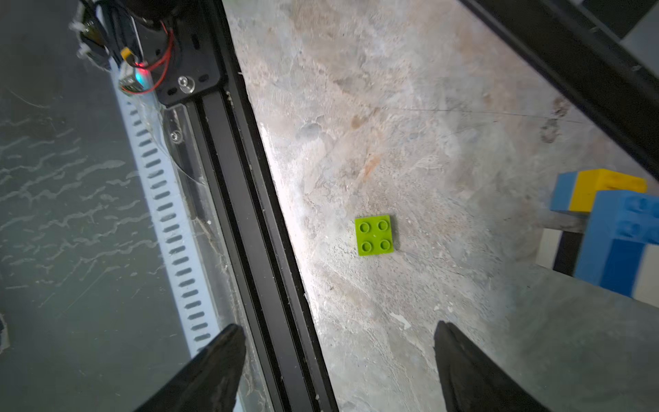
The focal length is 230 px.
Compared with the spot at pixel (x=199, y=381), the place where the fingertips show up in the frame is higher.
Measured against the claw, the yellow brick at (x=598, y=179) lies right.
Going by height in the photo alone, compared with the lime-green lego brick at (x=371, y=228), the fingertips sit lower.
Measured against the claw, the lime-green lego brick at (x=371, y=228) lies right.
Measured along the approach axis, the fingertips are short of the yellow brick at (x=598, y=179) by 10.1 cm.
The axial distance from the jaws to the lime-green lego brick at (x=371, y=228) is 11.9 cm.
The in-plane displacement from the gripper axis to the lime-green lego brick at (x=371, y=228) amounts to 3.2 cm right and 2.7 cm down.
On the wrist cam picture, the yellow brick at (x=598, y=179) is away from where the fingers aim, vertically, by 2.6 cm up.
